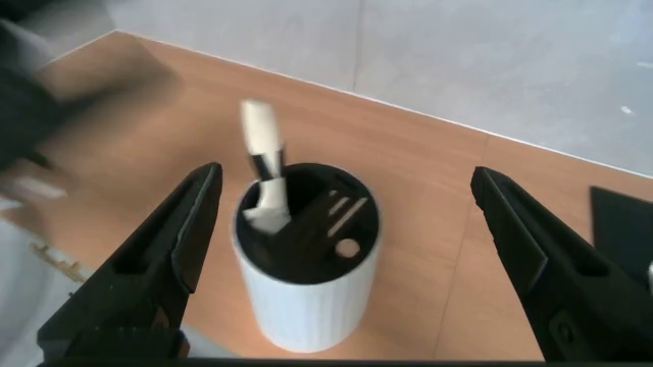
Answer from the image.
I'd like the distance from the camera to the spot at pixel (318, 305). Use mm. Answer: Approximately 322 mm.
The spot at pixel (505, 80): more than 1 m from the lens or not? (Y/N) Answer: N.
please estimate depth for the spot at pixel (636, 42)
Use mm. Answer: Approximately 470 mm.
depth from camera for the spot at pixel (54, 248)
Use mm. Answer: Approximately 529 mm.
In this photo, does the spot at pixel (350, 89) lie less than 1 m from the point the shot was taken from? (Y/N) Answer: Y.
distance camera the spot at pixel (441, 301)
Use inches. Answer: Approximately 18.5 in.
